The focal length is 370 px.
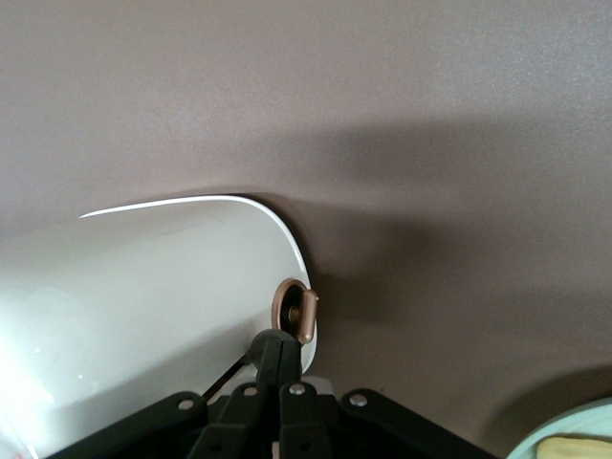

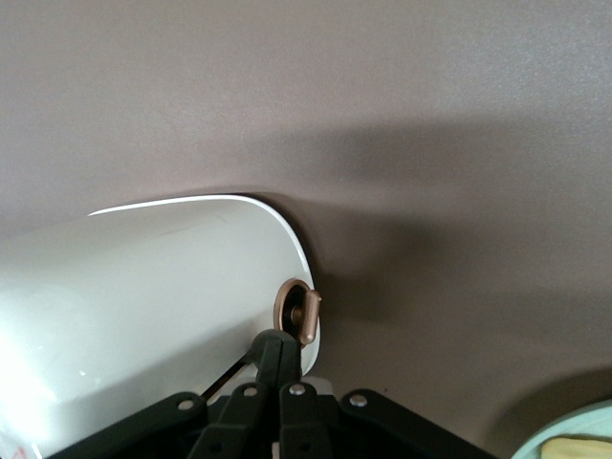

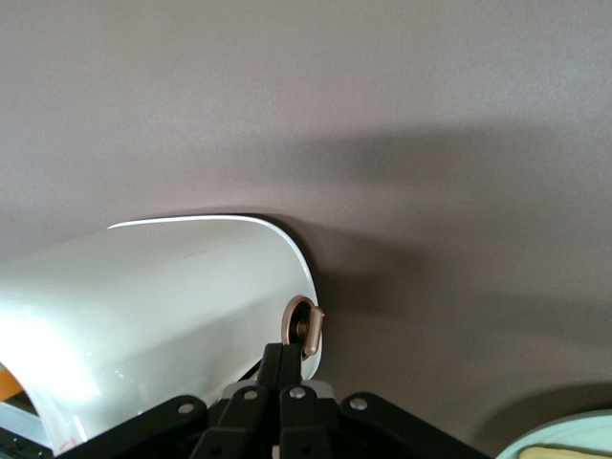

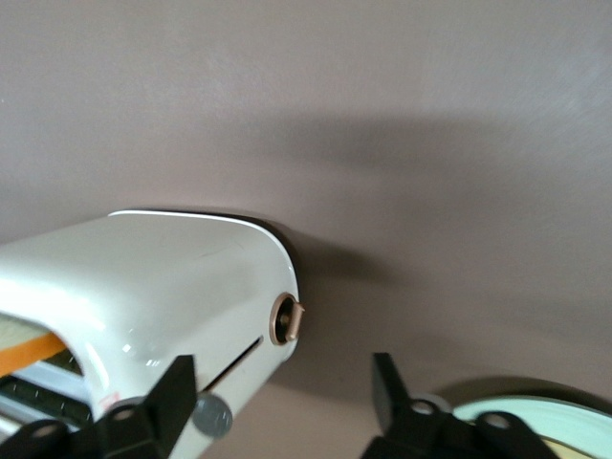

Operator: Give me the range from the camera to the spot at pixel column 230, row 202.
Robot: 0.326 m
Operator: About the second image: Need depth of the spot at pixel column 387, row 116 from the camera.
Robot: 0.197 m
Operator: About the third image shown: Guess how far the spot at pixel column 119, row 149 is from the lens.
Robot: 0.324 m
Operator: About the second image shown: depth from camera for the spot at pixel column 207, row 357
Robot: 0.149 m
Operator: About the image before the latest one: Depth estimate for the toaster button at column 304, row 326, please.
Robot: 0.228 m
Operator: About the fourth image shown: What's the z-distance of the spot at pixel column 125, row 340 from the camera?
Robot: 0.182 m
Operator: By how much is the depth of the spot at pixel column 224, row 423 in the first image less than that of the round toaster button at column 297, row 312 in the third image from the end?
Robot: 0.112 m
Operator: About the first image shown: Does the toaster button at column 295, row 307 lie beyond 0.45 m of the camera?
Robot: No
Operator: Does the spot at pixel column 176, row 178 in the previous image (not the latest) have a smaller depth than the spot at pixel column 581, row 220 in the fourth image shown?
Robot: No
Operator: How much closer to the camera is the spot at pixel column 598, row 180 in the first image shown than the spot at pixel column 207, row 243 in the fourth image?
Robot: 0.100 m
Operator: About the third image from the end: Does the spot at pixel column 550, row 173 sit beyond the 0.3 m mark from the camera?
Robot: No
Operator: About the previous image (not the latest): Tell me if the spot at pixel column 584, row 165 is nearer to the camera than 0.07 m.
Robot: No
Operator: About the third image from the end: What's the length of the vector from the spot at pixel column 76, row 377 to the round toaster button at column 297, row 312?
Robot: 0.112 m
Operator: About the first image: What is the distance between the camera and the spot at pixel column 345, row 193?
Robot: 0.218 m
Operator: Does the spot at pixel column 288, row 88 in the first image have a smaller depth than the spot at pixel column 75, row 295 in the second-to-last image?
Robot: No
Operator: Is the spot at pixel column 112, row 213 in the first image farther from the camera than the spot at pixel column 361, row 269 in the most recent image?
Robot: No
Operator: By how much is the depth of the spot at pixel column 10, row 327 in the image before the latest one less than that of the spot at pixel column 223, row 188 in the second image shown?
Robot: 0.108 m
